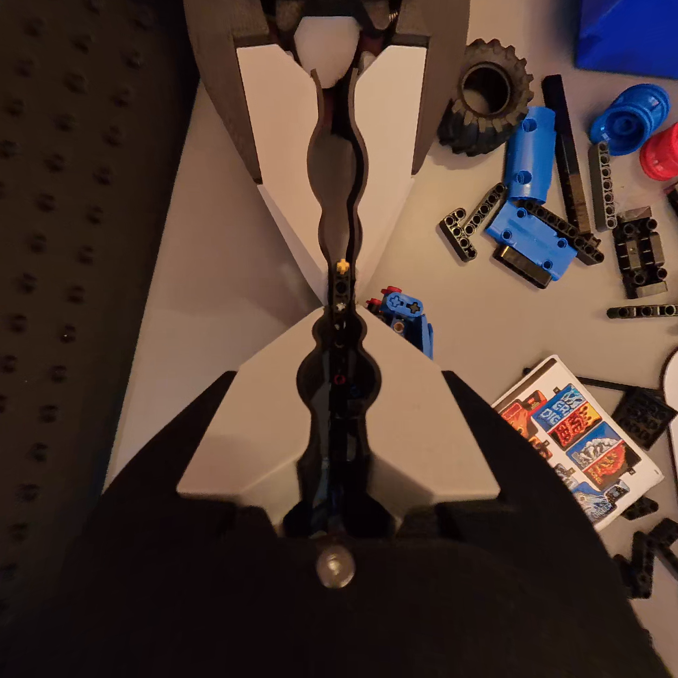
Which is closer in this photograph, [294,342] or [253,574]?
[253,574]

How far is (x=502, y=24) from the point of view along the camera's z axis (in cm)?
20.9

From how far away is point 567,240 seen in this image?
0.208m

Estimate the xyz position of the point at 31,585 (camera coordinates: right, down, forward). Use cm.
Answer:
(-16.3, 13.0, 17.2)

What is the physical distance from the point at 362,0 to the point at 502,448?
13.8cm

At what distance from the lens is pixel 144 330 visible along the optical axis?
0.639 ft

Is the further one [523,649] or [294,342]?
[294,342]

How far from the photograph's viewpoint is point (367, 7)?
0.104 m

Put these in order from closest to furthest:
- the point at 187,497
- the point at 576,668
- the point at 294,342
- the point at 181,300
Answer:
1. the point at 576,668
2. the point at 187,497
3. the point at 294,342
4. the point at 181,300

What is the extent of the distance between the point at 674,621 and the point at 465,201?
1.027ft

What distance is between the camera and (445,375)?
9.4 cm

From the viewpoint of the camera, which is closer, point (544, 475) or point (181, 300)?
point (544, 475)

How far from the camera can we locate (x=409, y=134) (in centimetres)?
12.5

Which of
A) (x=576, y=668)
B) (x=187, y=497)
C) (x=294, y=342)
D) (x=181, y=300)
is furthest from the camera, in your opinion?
(x=181, y=300)

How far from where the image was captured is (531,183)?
20.1 cm

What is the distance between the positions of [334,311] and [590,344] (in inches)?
7.22

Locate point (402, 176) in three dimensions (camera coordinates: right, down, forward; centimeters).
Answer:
(2.5, -6.6, 13.2)

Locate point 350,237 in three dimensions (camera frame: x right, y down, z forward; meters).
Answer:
(0.005, -0.047, 0.150)

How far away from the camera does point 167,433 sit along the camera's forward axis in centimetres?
7.5

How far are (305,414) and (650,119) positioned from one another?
257 mm

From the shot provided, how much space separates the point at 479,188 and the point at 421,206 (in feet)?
0.133

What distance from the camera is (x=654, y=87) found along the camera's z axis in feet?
0.609

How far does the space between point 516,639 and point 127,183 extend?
0.228 metres
